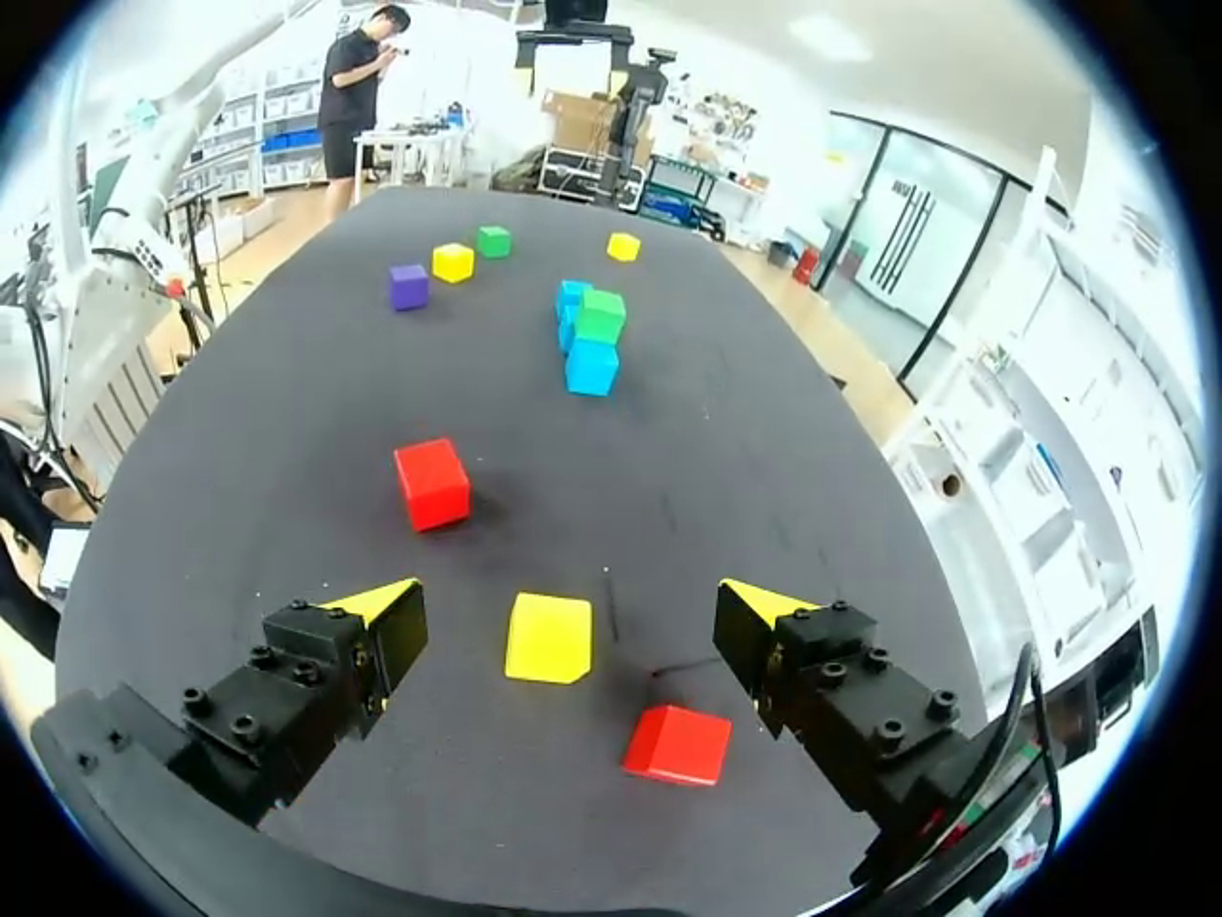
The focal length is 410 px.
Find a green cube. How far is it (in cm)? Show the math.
Pixel: (600, 319)
Opposite edges: (580, 311), (625, 322)
Size in pixels = √((625 − 580)² + (322 − 311)²) = 46 px
Real size ≈ 3.1 cm
Depth = focal length × real size / size in pixels = 410 × 3.1 / 46 = 27.6 cm
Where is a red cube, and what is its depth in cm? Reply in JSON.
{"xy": [434, 482], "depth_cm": 17.4}
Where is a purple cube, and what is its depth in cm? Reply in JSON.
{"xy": [409, 281], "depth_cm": 29.9}
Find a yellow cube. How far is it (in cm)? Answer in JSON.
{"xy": [548, 629], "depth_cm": 14.2}
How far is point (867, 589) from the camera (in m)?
0.225
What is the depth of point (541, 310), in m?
0.360
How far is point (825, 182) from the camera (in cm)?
323.7
